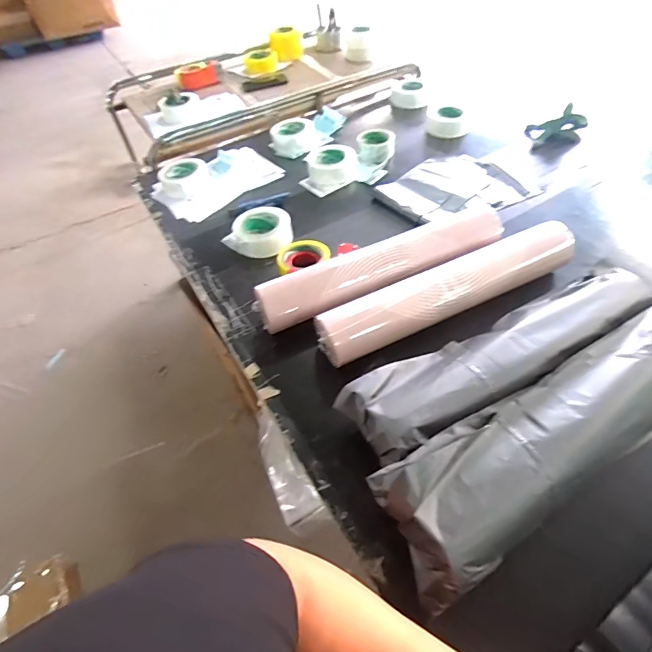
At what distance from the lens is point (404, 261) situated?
75.1 centimetres

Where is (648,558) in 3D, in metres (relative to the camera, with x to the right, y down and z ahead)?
(0.385, 0.278, 0.475)

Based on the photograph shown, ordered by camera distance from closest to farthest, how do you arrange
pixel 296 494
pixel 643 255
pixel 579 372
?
pixel 579 372 → pixel 643 255 → pixel 296 494

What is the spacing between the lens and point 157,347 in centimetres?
181.3

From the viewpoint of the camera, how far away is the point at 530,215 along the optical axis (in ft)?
2.978

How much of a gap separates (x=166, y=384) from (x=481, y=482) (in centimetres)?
156.2

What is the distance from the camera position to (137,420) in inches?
71.12

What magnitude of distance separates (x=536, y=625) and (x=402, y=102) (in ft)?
4.745

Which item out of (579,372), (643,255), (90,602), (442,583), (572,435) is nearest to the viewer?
(90,602)

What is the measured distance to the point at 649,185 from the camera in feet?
3.122

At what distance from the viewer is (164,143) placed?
1171 mm

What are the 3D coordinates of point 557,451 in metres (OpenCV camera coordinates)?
(0.276, 0.150, 0.474)

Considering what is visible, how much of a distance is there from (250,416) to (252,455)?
151mm

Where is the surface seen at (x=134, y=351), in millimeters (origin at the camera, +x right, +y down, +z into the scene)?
(-892, 118, 1852)

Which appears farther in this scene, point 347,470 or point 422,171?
point 422,171

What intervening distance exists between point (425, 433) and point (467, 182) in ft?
2.462

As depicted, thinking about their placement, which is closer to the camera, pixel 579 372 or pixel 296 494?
pixel 579 372

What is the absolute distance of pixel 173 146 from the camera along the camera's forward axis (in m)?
1.183

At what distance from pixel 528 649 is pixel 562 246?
0.624m

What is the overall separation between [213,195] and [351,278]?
55.1 centimetres

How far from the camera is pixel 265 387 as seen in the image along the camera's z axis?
66.9cm

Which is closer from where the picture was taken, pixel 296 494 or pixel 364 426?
pixel 364 426

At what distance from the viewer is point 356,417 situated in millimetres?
555
